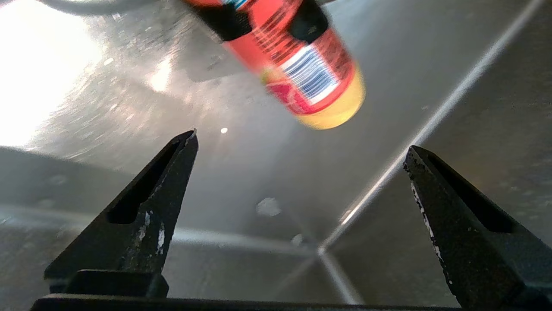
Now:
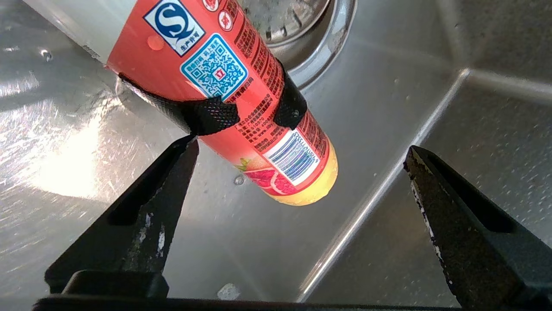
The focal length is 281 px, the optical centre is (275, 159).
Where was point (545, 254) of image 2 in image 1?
on the gripper
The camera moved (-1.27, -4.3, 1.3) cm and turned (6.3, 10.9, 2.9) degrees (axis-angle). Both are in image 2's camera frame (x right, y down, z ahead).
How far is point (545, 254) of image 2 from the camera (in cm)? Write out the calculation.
Match in image 1: it moves with the camera, so can't triangulate
Depth by eye ~ 7.0 cm
